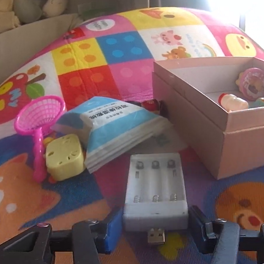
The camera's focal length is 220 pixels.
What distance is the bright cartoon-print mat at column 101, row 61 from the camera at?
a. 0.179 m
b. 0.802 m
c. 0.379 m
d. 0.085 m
c.

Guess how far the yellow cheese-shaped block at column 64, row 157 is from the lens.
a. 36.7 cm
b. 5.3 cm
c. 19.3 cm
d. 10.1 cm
c.

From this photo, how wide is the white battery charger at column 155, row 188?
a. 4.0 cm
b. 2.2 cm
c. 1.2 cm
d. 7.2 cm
a.

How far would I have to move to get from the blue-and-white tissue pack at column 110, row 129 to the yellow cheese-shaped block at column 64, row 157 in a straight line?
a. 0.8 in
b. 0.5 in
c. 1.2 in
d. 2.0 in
d.

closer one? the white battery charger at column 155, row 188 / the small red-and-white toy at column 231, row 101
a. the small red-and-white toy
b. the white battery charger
b.

